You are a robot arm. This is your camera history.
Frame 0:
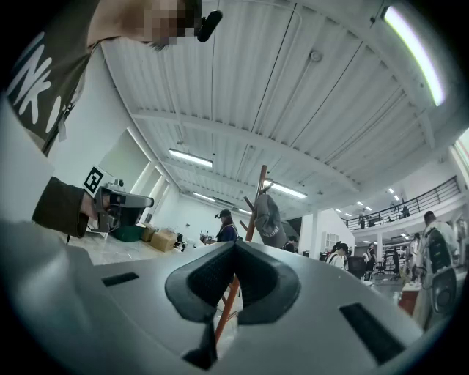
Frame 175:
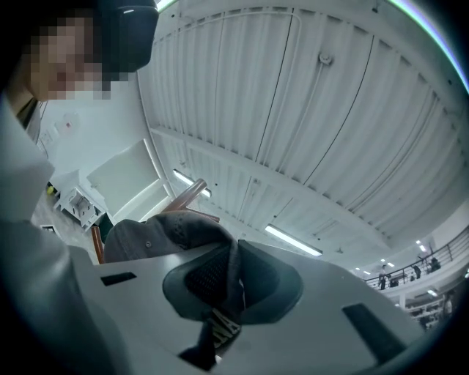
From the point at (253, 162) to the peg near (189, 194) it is 137 centimetres.
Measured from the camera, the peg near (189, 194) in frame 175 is 27 centimetres away.
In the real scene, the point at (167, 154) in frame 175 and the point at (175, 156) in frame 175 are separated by 43 centimetres, point to point.
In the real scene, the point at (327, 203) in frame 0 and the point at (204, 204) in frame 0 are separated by 482 centimetres, point to point.
